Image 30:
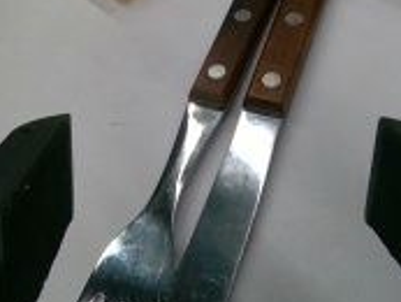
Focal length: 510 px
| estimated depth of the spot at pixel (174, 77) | 18 cm |
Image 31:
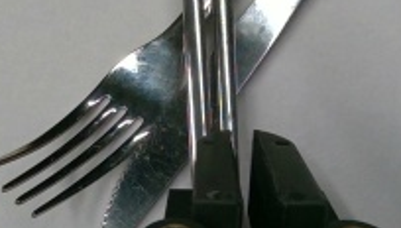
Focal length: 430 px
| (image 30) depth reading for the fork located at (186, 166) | 15 cm |
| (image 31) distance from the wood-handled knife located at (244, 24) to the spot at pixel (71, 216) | 8 cm |
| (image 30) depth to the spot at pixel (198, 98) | 16 cm |
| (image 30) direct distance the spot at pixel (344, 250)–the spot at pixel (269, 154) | 3 cm |
